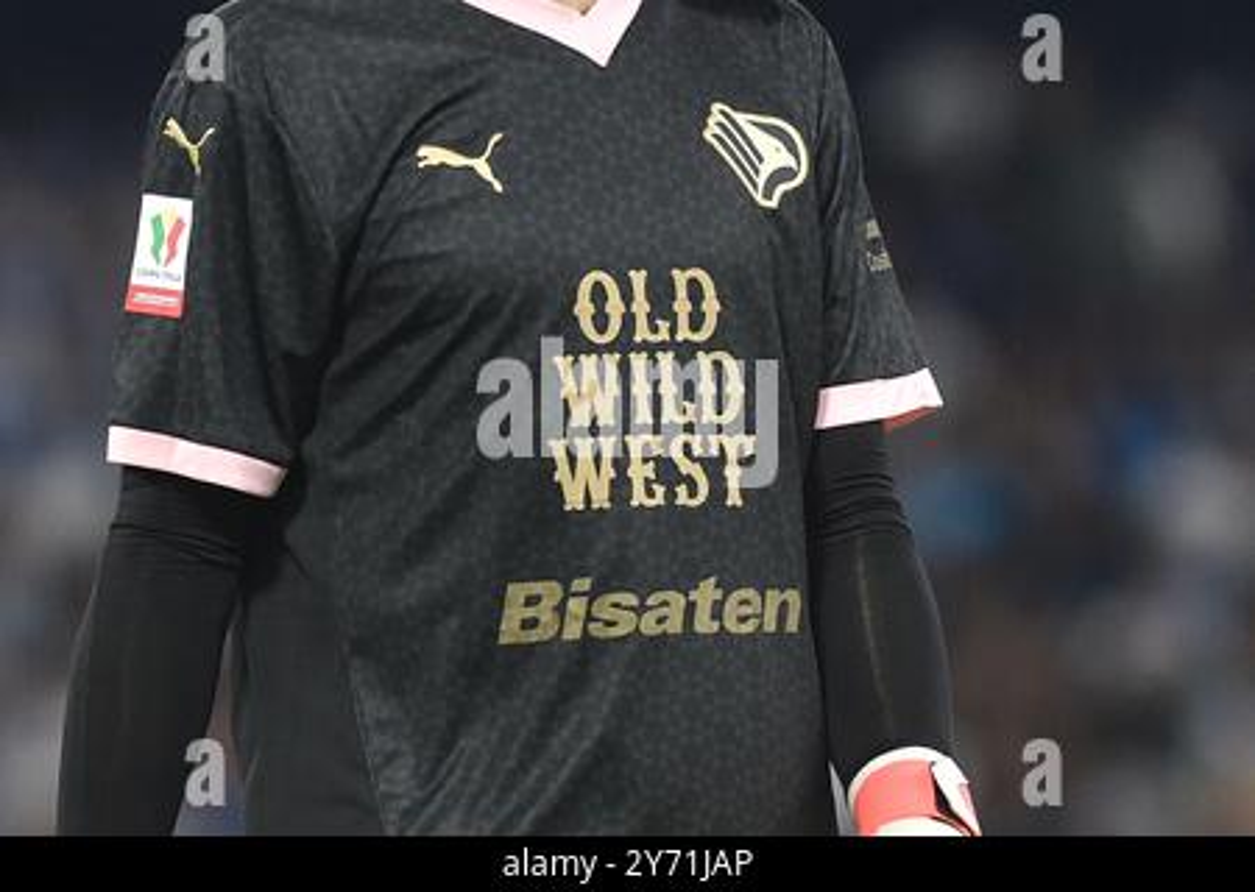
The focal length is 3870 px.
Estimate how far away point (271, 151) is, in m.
2.98
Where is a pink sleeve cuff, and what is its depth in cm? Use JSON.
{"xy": [193, 461], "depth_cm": 295.9}
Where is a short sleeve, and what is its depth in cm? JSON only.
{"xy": [221, 299], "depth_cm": 298.1}
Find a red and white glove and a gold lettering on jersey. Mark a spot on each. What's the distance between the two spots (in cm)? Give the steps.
Red and white glove: pixel (913, 795), depth ≈ 307.2 cm
Gold lettering on jersey: pixel (642, 611), depth ≈ 298.2 cm
Difference across the image ≈ 26.2 cm
Depth difference = 307.2 - 298.2 = 9.0 cm
Total distance = sqrt(difference across the image^2 + depth difference^2) = sqrt(26.2^2 + 9.0^2) = 27.7 cm
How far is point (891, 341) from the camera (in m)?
3.21
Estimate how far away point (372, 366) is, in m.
2.98
